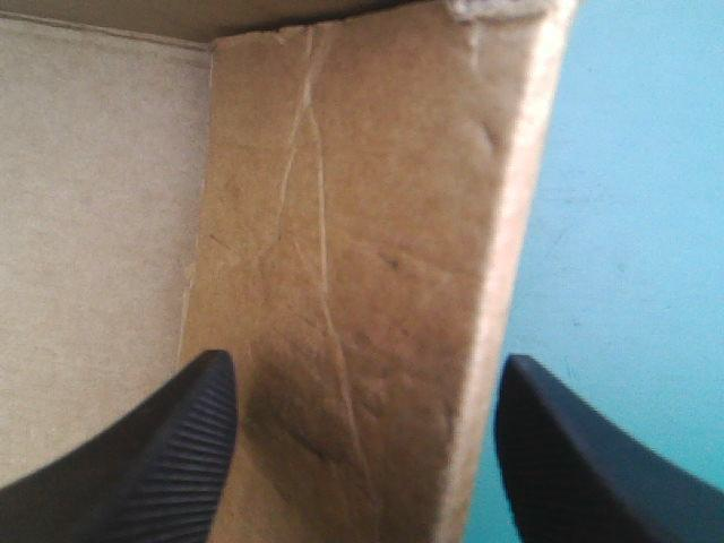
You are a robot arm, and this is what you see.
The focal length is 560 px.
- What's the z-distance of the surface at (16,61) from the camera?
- 0.164 m
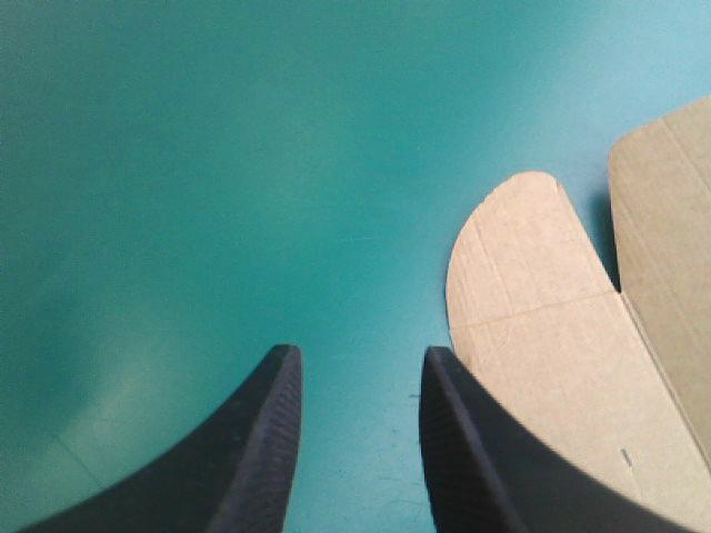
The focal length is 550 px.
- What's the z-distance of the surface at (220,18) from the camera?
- 0.498 m
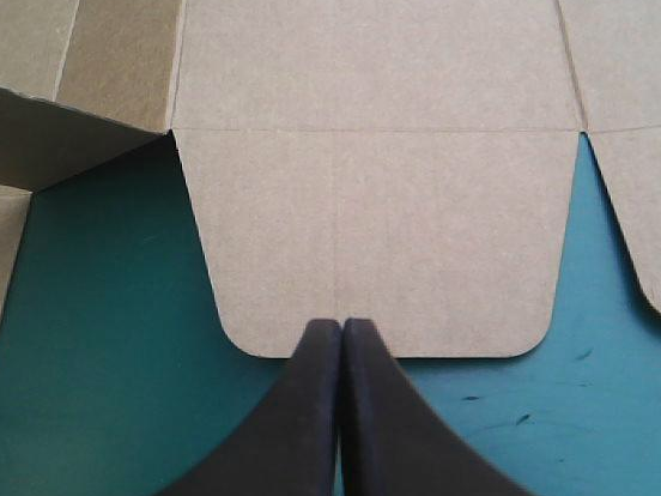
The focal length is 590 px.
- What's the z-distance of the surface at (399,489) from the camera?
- 0.067 m
